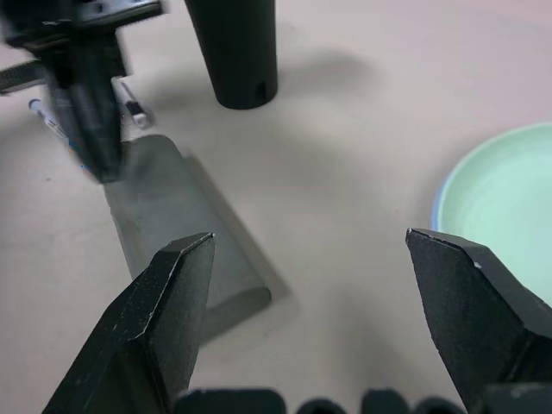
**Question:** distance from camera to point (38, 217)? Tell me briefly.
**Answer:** 9.5 inches.

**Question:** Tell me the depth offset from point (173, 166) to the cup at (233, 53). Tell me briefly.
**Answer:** Close to 1.6 inches.

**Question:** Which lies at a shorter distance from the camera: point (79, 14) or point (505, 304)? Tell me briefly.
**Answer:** It looks like point (505, 304) is nearer.

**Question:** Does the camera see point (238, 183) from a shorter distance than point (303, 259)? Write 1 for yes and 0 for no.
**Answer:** 0

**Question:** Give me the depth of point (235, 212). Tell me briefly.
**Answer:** That's 8.7 inches.

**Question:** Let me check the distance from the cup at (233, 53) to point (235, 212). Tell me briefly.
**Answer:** Roughly 4.8 inches in a straight line.

